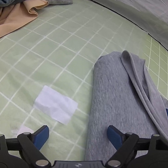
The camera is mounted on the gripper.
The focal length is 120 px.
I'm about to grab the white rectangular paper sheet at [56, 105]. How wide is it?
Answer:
3.7 centimeters
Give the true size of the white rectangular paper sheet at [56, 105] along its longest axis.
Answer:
5.9 centimeters
